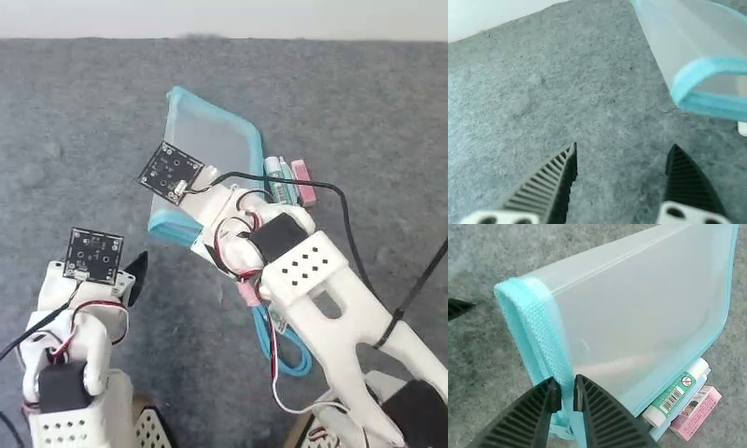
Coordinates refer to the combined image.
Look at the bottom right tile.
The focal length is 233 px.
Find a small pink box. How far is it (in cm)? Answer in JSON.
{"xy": [697, 411], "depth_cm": 23.2}
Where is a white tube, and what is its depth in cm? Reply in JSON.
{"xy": [675, 394], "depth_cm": 22.8}
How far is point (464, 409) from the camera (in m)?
0.20
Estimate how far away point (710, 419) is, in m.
0.25
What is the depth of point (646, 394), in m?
0.20
